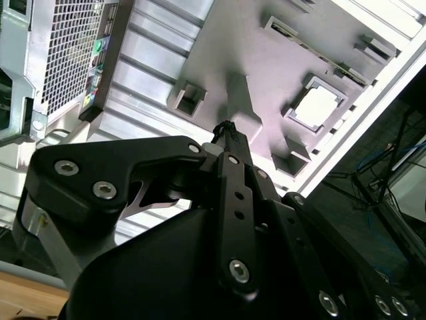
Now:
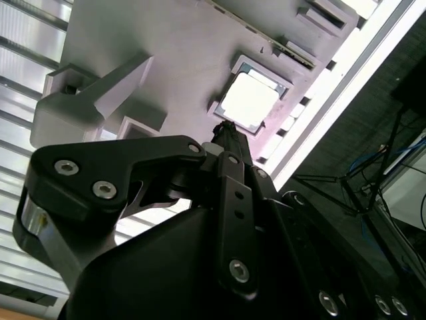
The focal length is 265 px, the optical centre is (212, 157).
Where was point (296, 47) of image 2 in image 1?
[354, 71]
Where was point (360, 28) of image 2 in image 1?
[396, 57]
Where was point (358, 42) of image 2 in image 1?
[394, 66]
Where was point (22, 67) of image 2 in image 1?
[147, 82]
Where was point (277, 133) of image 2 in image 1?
[330, 131]
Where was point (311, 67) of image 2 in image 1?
[364, 85]
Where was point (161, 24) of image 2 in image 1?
[257, 54]
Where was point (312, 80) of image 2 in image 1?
[360, 93]
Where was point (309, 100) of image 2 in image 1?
[355, 107]
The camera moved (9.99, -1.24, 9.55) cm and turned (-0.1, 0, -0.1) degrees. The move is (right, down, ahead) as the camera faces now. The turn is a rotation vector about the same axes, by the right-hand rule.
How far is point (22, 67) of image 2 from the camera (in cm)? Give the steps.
Same point in image 1: (147, 82)
Lens distortion: small
Without the rotation = (147, 82) rotated by (0.1, 0, 0.1) degrees = (147, 81)
Parallax in x = 147 - 22 = 125 px
Pixels from centre = 147 - 212 = -65 px
Depth = (focal length · move right - pixels from centre · move ahead) / parallax = (265 · 9.99 - (-65) · 9.55) / 125 = (2647.35 - (-620.75)) / 125 = 3268.1 / 125 = 26.1 cm
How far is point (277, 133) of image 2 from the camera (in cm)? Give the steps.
Same point in image 1: (330, 131)
Lens distortion: small
Without the rotation = (330, 131) rotated by (0.1, 0, 0.1) degrees = (330, 131)
Parallax in x = 330 - 277 = 53 px
Pixels from centre = 330 - 212 = 118 px
Depth = (focal length · move right - pixels from centre · move ahead) / parallax = (265 · 9.99 - 118 · 9.55) / 53 = (2647.35 - 1126.9) / 53 = 1520.45 / 53 = 28.7 cm
